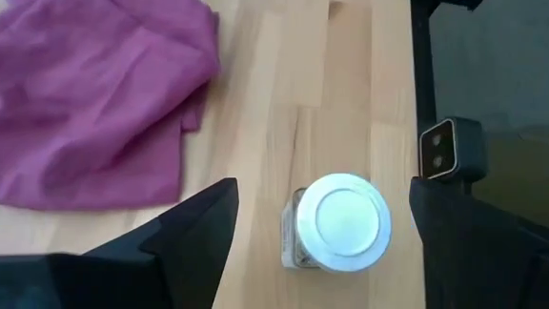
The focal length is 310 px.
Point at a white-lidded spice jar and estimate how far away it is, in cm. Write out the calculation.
Position in the image: (336, 227)
Endpoints: (336, 174), (336, 271)
Span in pixels = 271 − 174 = 97 px
True span ≈ 4.3 cm
Depth = focal length × true span / span in pixels = 310 × 4.3 / 97 = 13.7 cm
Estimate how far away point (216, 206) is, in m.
0.089
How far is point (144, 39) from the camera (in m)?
0.256
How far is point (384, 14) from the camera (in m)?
0.330
